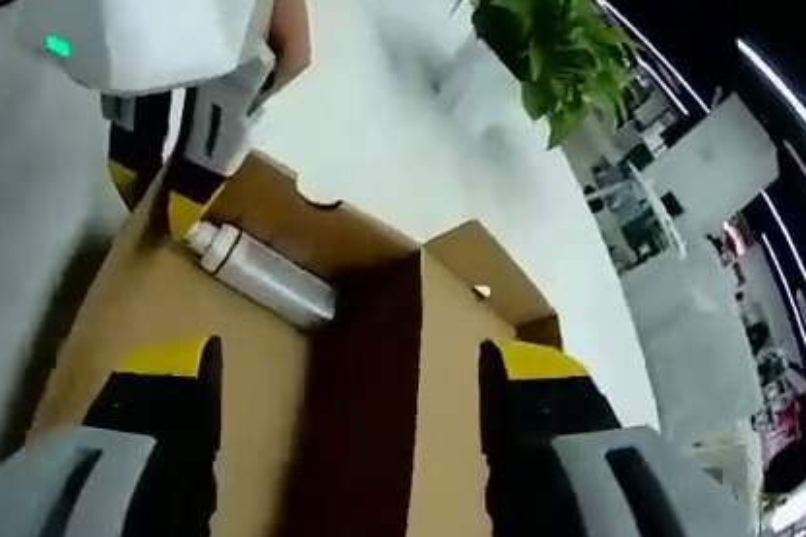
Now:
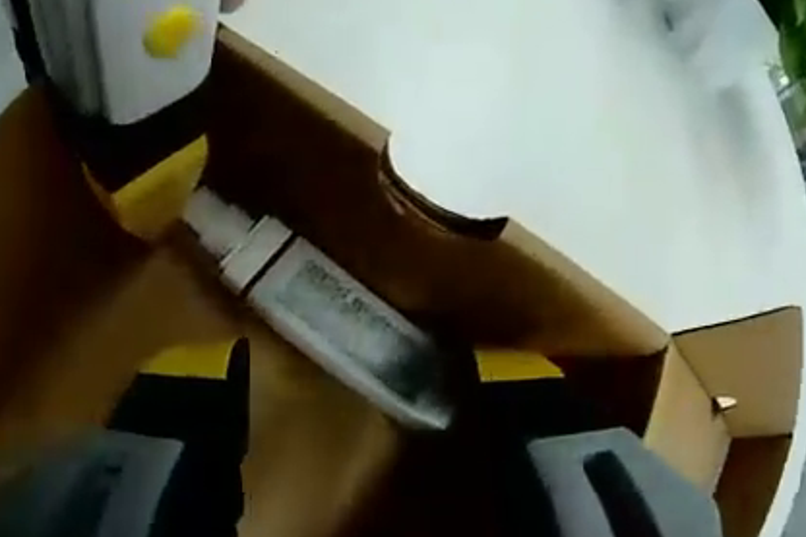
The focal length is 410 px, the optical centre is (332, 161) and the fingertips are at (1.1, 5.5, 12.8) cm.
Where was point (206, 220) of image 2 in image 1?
[194, 234]
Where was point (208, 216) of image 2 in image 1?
[195, 232]
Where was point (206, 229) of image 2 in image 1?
[193, 239]
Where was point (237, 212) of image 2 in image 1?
[209, 226]
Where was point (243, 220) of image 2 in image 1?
[212, 229]
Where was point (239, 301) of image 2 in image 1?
[212, 275]
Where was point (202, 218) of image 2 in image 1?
[192, 233]
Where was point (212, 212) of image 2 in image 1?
[197, 229]
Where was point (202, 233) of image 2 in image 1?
[191, 241]
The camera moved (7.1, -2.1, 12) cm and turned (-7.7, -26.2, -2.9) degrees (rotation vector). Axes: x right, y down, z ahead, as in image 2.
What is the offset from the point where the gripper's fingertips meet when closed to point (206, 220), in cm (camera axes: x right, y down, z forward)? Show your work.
In image 1: (194, 234)
Lens distortion: small
Corrected for the turn = (194, 234) rotated by (7.7, 26.2, 2.9) degrees = (385, 173)
Disparity in x = 385 − 206 = 179 px
Pixels from centre = 385 − 332 = 53 px
Depth = (focal length × move right − pixels from centre × move ahead) / disparity = (410 × 7.1 − 53 × 12) / 179 = (2911 − 636) / 179 = 2275 / 179 = 12.7 cm
Right of the camera ≈ -4.1 cm
Down from the camera ≈ 1.9 cm
Offset = (right, down, depth) − fingertips = (-4.1, 1.9, 12.7) − (1.1, 5.5, 12.8) = (-5.2, -3.6, -0.1) cm
If I closed now, would that point be between the fingertips? no
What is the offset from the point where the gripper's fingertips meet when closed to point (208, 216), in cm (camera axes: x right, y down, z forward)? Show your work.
In image 1: (195, 232)
Lens distortion: small
Corrected for the turn = (195, 232) rotated by (7.7, 26.2, 2.9) degrees = (386, 172)
Disparity in x = 386 − 208 = 178 px
Pixels from centre = 386 − 332 = 54 px
Depth = (focal length × move right − pixels from centre × move ahead) / disparity = (410 × 7.1 − 54 × 12) / 178 = (2911 − 648) / 178 = 2263 / 178 = 12.7 cm
Right of the camera ≈ -4.0 cm
Down from the camera ≈ 1.8 cm
Offset = (right, down, depth) − fingertips = (-4.0, 1.8, 12.7) − (1.1, 5.5, 12.8) = (-5.1, -3.7, -0.1) cm
If I closed now, would that point be between the fingertips? no
